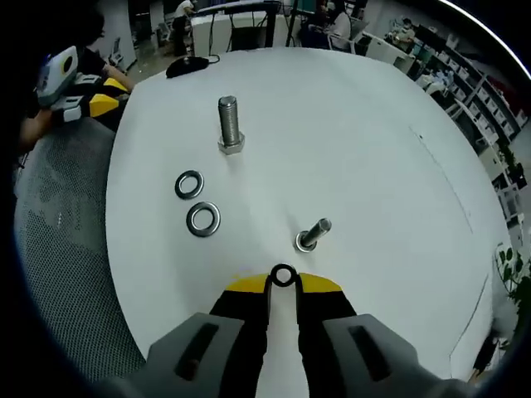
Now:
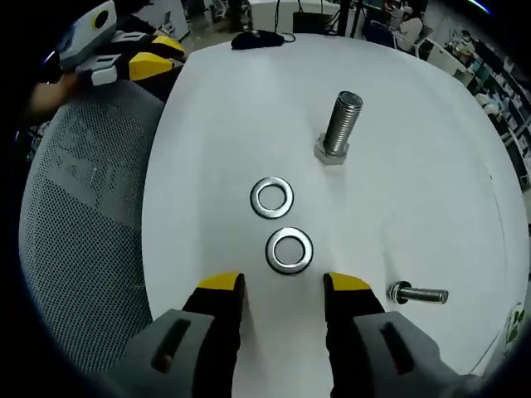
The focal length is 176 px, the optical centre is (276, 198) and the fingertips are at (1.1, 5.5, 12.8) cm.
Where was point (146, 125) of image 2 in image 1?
[102, 155]
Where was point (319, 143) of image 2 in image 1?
[219, 139]
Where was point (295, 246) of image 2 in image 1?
[207, 214]
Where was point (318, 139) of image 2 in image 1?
[220, 137]
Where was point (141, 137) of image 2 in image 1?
[99, 166]
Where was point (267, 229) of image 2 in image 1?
[187, 206]
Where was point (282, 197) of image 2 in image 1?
[196, 182]
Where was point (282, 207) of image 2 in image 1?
[196, 189]
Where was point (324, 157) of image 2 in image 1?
[224, 148]
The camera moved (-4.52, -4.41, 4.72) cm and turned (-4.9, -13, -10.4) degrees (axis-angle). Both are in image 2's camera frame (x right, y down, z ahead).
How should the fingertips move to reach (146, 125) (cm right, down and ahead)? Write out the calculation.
Match in image 1: (102, 155)
Lens distortion: too large to triangulate
Estimated depth ≈ 18.6 cm
Right of the camera ≈ -18.7 cm
Down from the camera ≈ -10.5 cm
Offset = (right, down, depth) - fingertips = (-18.7, -10.5, 18.6) - (1.1, 5.5, 12.8) = (-19.8, -16.0, 5.8) cm
Between the fingers? no
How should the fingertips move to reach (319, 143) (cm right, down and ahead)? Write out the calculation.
Match in image 1: (219, 139)
Lens distortion: too large to triangulate
Estimated depth ≈ 14.9 cm
Right of the camera ≈ 3.9 cm
Down from the camera ≈ -4.9 cm
Offset = (right, down, depth) - fingertips = (3.9, -4.9, 14.9) - (1.1, 5.5, 12.8) = (2.8, -10.4, 2.1) cm
Between the fingers? no
